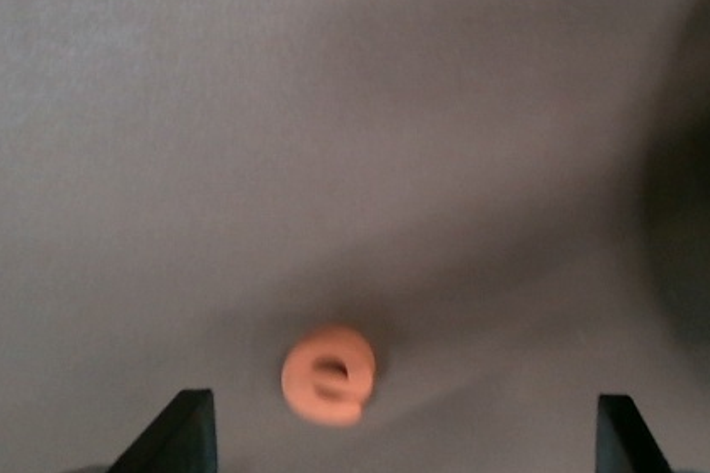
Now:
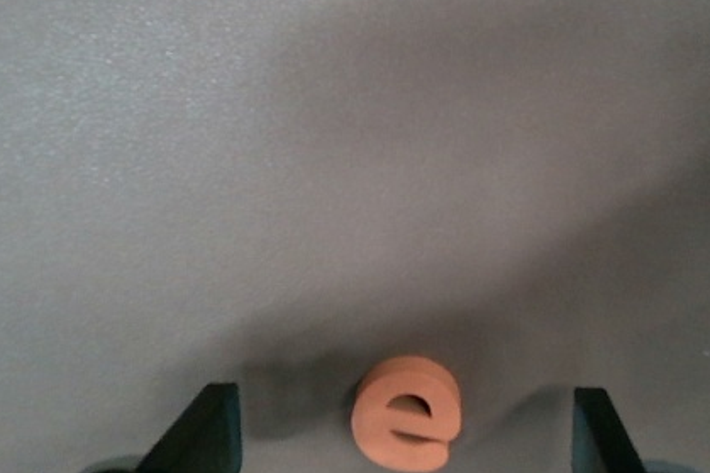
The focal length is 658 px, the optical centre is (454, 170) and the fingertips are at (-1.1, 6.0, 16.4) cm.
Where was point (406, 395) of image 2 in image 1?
[329, 361]
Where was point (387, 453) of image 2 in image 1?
[310, 408]
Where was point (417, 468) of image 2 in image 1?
[335, 422]
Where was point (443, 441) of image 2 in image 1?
[357, 401]
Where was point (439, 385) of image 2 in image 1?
[357, 354]
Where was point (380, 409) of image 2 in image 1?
[306, 372]
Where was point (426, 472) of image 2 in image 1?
[342, 426]
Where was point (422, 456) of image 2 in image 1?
[339, 413]
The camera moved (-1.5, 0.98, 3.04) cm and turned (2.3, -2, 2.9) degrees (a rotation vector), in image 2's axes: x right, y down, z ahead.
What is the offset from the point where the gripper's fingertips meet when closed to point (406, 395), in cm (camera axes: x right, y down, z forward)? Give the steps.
Match in image 1: (329, 361)
Lens distortion: small
With the camera's turn undone = (329, 361) rotated by (-2.3, 2, -2.9) degrees = (362, 394)
Shift in x = 362 − 406 = -44 px
Pixels from centre = 362 − 454 = -92 px
Depth = (focal length × move right − pixels from centre × move ahead) / shift = (658 × (-1.5) − (-92) × 3.04) / (-44) = (-987 − (-279.68)) / (-44) = -707.32 / (-44) = 16.1 cm
Right of the camera = (x − centre x) × depth / focal length = (406 − 454) × 16.1 / 658 = -1.2 cm
Down from the camera = (y − centre y) × depth / focal length = (395 − 170) × 16.1 / 658 = 5.5 cm
From the fingertips = (right, down, depth) − fingertips = (-1.2, 5.5, 16.1) − (-1.1, 6.0, 16.4) = (-0.1, -0.5, -0.3) cm
Between the fingers? yes
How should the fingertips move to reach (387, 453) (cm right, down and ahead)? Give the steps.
Match in image 1: (310, 408)
Lens distortion: small
With the camera's turn undone = (310, 408) rotated by (-2.3, 2, -2.9) degrees = (345, 443)
Shift in x = 345 − 387 = -42 px
Pixels from centre = 345 − 454 = -109 px
Depth = (focal length × move right − pixels from centre × move ahead) / shift = (658 × (-1.5) − (-109) × 3.04) / (-42) = (-987 − (-331.36)) / (-42) = -655.64 / (-42) = 15.6 cm
Right of the camera = (x − centre x) × depth / focal length = (387 − 454) × 15.6 / 658 = -1.6 cm
Down from the camera = (y − centre y) × depth / focal length = (453 − 170) × 15.6 / 658 = 6.7 cm
From the fingertips = (right, down, depth) − fingertips = (-1.6, 6.7, 15.6) − (-1.1, 6.0, 16.4) = (-0.5, 0.7, -0.8) cm
Between the fingers? yes
